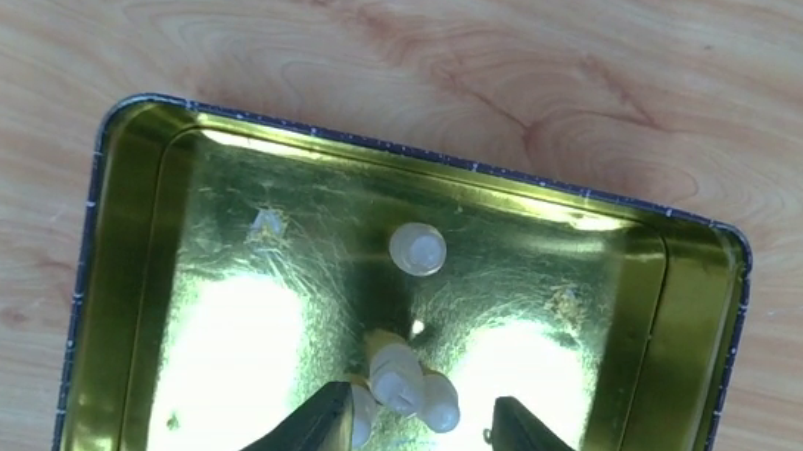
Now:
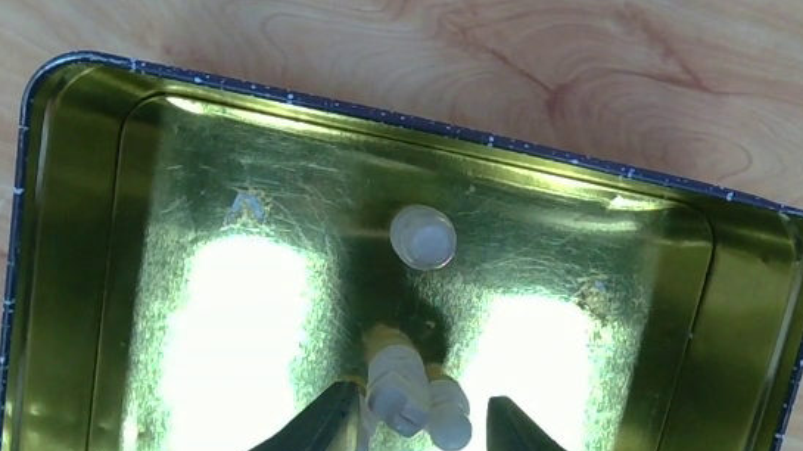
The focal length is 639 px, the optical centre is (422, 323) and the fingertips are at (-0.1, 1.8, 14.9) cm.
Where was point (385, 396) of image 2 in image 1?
[386, 381]
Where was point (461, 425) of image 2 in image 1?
[452, 410]
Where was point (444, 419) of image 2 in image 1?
[437, 405]
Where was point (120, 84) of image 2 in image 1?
[169, 119]
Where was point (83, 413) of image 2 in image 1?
[119, 404]
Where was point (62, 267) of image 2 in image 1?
[112, 274]
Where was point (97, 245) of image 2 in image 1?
[138, 255]
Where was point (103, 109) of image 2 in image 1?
[152, 139]
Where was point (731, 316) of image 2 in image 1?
[681, 318]
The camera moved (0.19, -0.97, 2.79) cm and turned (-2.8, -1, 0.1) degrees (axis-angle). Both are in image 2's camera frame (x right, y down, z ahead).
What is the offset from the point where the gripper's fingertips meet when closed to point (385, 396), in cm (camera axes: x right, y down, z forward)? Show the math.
Same point in image 1: (386, 381)
Lens distortion: small
With the camera's turn undone = (386, 381) rotated by (2.8, 1, -0.1) degrees = (397, 350)
Disparity in y = 350 - 396 = -46 px
Pixels from centre = 350 - 323 = 27 px
Depth = (focal length × move down - pixels from centre × move ahead) / disparity = (639 × (-0.97) - 27 × 2.79) / (-46) = (-619.83 - 75.33) / (-46) = -695.16 / (-46) = 15.1 cm
Right of the camera = (x - centre x) × depth / focal length = (385 - 422) × 15.1 / 639 = -0.9 cm
Down from the camera = (y - centre y) × depth / focal length = (396 - 323) × 15.1 / 639 = 1.7 cm
Offset = (right, down, depth) - fingertips = (-0.9, 1.7, 15.1) - (-0.1, 1.8, 14.9) = (-0.8, -0.1, 0.2) cm
If I closed now, would that point be between the fingertips? yes
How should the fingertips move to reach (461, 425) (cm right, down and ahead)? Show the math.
Same point in image 1: (452, 410)
Lens distortion: small
With the camera's turn undone = (452, 410) rotated by (2.8, 1, -0.1) degrees = (463, 378)
Disparity in y = 378 - 425 = -47 px
Pixels from centre = 378 - 323 = 55 px
Depth = (focal length × move down - pixels from centre × move ahead) / disparity = (639 × (-0.97) - 55 × 2.79) / (-47) = (-619.83 - 153.45) / (-47) = -773.28 / (-47) = 16.5 cm
Right of the camera = (x - centre x) × depth / focal length = (461 - 422) × 16.5 / 639 = 1.0 cm
Down from the camera = (y - centre y) × depth / focal length = (425 - 323) × 16.5 / 639 = 2.6 cm
Offset = (right, down, depth) - fingertips = (1.0, 2.6, 16.5) - (-0.1, 1.8, 14.9) = (1.1, 0.8, 1.6) cm
If I closed now, would that point be between the fingertips? maybe
